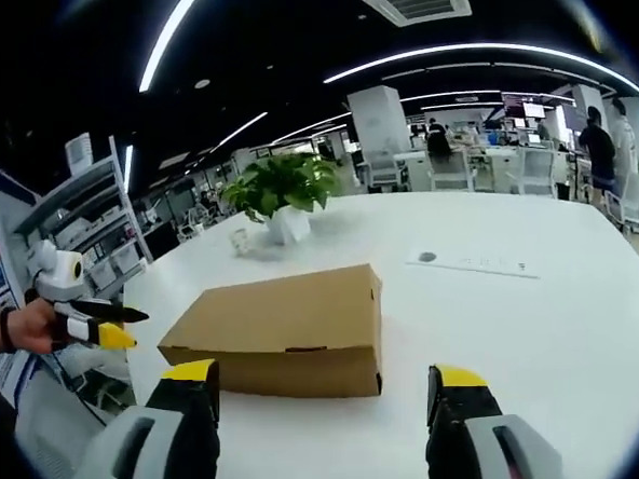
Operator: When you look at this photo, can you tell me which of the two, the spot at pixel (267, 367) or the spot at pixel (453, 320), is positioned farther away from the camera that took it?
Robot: the spot at pixel (453, 320)
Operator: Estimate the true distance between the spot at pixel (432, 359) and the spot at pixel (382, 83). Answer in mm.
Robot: about 6094mm
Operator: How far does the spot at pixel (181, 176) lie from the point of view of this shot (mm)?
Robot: about 5551mm
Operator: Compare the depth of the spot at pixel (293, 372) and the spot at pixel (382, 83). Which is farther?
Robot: the spot at pixel (382, 83)
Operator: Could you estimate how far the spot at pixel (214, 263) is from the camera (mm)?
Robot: about 797mm
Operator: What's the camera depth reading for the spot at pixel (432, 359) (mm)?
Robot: about 226mm
